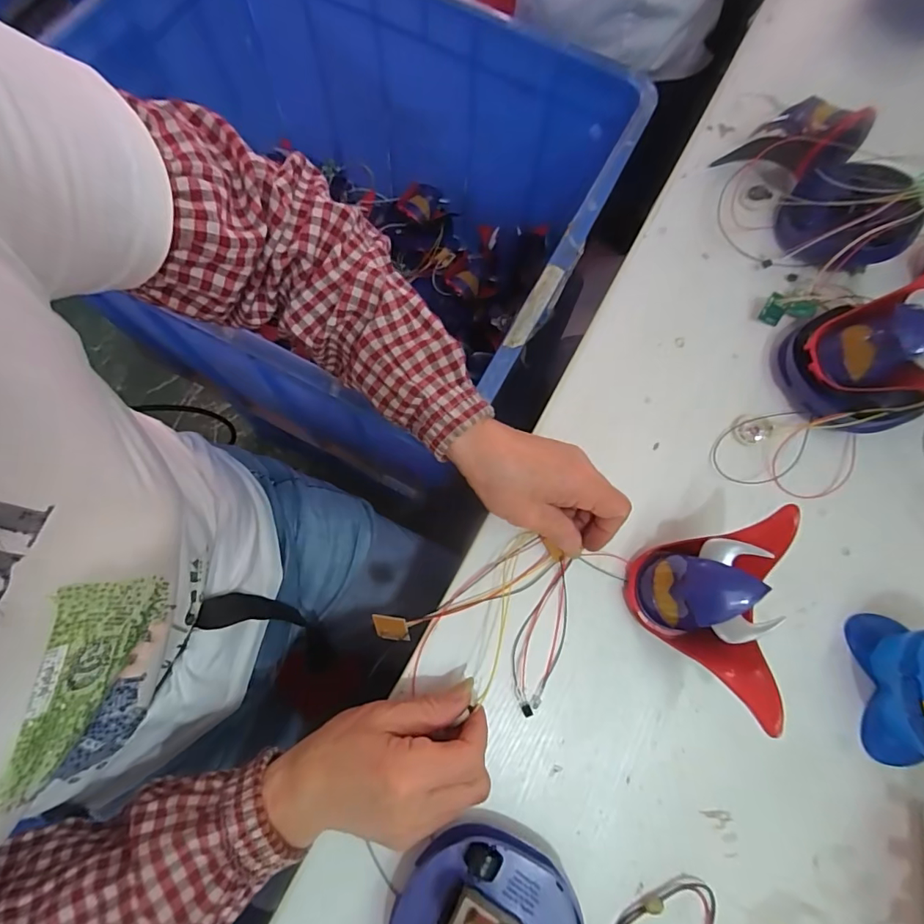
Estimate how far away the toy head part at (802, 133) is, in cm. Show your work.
Opposite edges: (711, 168), (864, 108)
True span ≈ 14.7 cm
Span in the image = √((864 − 711)² + (168 − 108)²) = 164 px
Focal length ≈ 480 px
Depth = focal length × true span ÷ span in the image = 480 × 14.7 ÷ 164 = 43.0 cm
